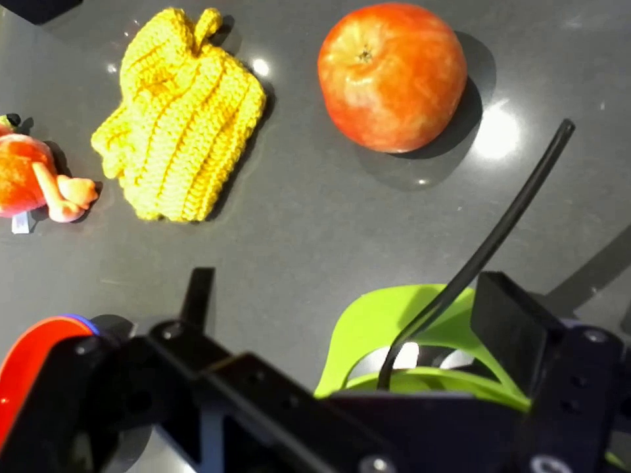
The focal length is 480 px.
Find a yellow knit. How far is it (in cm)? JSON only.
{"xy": [185, 131], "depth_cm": 40.1}
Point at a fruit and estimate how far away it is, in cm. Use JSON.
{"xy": [392, 79], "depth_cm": 27.1}
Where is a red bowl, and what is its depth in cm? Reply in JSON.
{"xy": [25, 368], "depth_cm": 45.1}
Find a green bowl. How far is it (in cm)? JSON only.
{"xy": [363, 324], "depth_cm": 24.4}
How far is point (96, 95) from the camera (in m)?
0.548
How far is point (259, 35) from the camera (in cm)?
43.1
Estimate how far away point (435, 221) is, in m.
0.318
